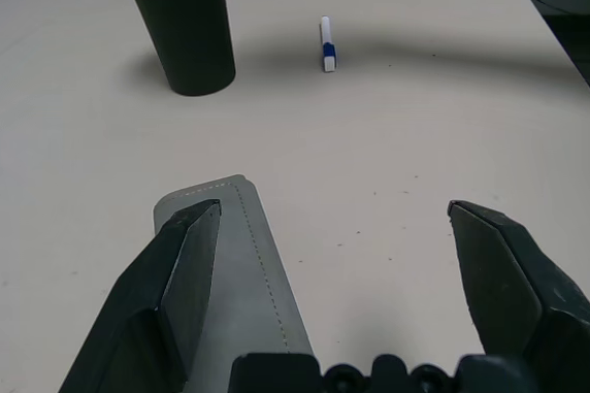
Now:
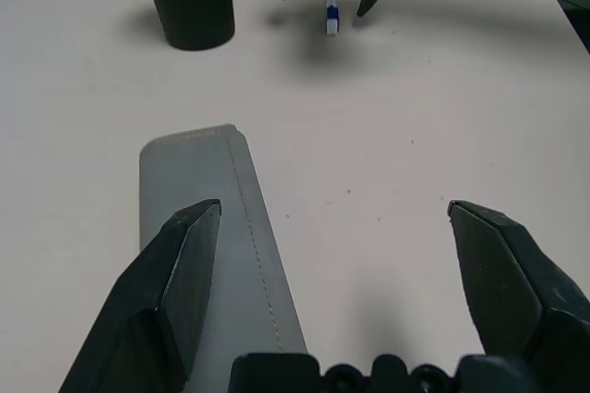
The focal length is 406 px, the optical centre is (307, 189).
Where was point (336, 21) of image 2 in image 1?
[333, 58]
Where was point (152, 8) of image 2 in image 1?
[154, 55]
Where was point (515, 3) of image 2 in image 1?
[504, 30]
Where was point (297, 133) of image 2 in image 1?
[303, 176]
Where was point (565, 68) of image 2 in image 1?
[559, 94]
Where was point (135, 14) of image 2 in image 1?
[138, 63]
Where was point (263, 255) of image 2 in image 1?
[281, 307]
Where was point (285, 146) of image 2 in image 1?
[292, 190]
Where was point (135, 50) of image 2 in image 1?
[140, 98]
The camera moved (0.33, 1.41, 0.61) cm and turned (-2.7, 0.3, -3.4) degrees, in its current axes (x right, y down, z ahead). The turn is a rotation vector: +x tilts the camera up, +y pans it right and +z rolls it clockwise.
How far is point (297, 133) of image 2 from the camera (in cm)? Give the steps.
Match in image 1: (303, 176)
Lens distortion: small
Without the rotation = (303, 176) rotated by (2.7, -0.3, 3.4) degrees = (302, 157)
Shift in y = 157 - 133 = 24 px
Pixels from centre = 157 - 189 = -32 px
Depth = (focal length × move down - pixels from centre × move ahead) / shift = (406 × 1.41 - (-32) × 0.61) / 24 = (572.46 - (-19.52)) / 24 = 591.98 / 24 = 24.7 cm
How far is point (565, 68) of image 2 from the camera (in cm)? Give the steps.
Match in image 1: (559, 94)
Lens distortion: small
Without the rotation = (559, 94) rotated by (2.7, -0.3, 3.4) degrees = (565, 89)
Shift in y = 89 - 68 = 21 px
Pixels from centre = 89 - 189 = -100 px
Depth = (focal length × move down - pixels from centre × move ahead) / shift = (406 × 1.41 - (-100) × 0.61) / 21 = (572.46 - (-61)) / 21 = 633.46 / 21 = 30.2 cm
